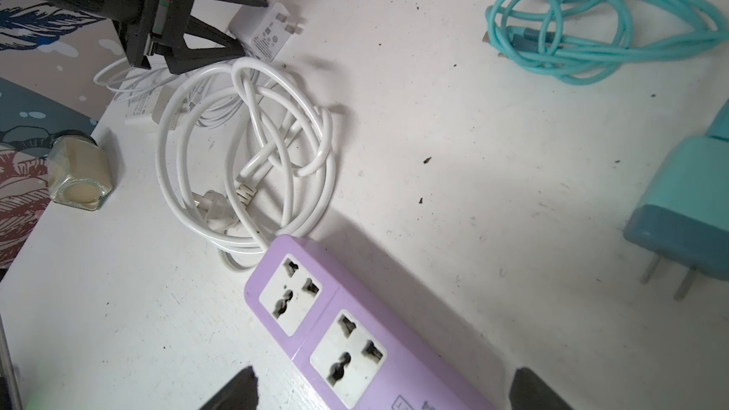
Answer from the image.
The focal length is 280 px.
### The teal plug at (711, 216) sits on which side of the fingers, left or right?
right

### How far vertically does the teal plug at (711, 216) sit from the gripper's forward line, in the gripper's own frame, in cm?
3.9 up

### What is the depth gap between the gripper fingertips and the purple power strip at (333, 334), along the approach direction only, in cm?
5.0

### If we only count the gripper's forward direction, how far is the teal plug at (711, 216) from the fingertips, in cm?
4.0

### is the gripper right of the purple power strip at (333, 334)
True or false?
True

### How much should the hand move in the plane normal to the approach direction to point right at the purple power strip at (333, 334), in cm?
2.9 left / 3.3 down

